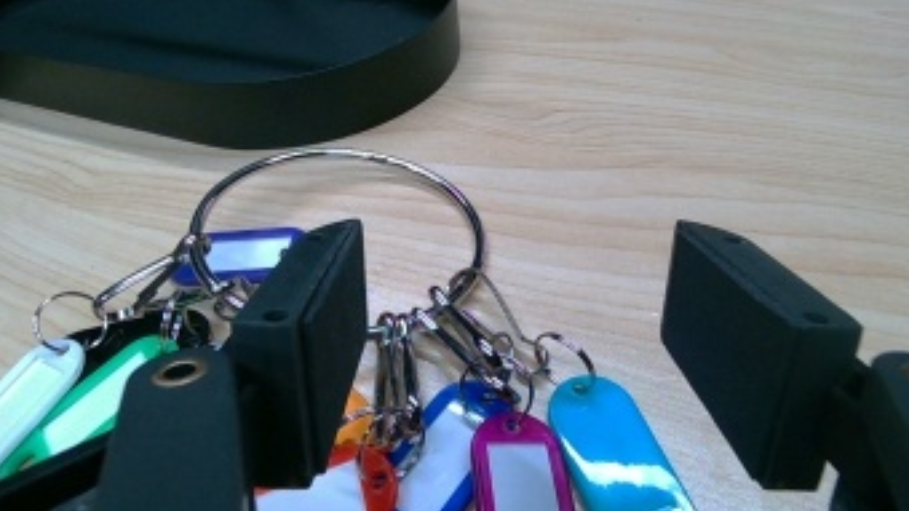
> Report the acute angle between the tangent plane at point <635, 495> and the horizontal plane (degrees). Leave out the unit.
4
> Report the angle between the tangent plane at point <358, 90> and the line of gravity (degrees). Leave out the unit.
1
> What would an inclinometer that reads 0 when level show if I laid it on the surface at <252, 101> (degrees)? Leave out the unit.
89
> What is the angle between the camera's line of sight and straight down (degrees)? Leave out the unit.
44
